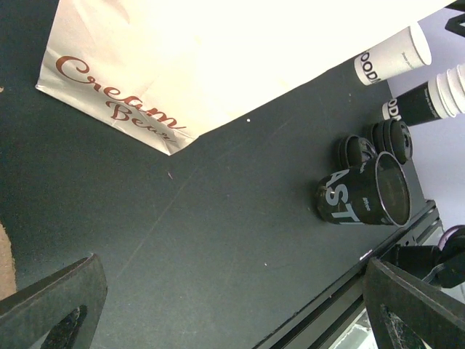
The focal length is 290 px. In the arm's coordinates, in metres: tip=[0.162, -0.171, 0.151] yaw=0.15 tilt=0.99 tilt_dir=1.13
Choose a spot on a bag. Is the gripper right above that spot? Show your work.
Bag: at (163, 70)
Spot straight below the gripper: (105, 270)
Offset right in the picture ≈ -0.012 m, after correcting for the viewing angle (in raw pixels, the point is right of the landing spot)
Offset up in the picture ≈ 0.107 m
Picture right, in the arm's axes = (cos(yaw), sin(yaw)) = (cos(0.15), sin(0.15)) = (0.989, 0.149)
Picture up, in the arm's axes = (-sin(yaw), cos(yaw)) = (-0.149, 0.989)
Move = offset right × picture right + offset up × picture up = -0.012 × (0.989, 0.149) + 0.107 × (-0.149, 0.989) = (-0.028, 0.104) m
Target = tip + move = (0.162, -0.171) + (-0.028, 0.104) = (0.134, -0.067) m
Length of the move = √((-0.028)² + 0.104²) = 0.108 m
Lined up (within 0.02 m)? 0.108 ≥ 0.02, so no
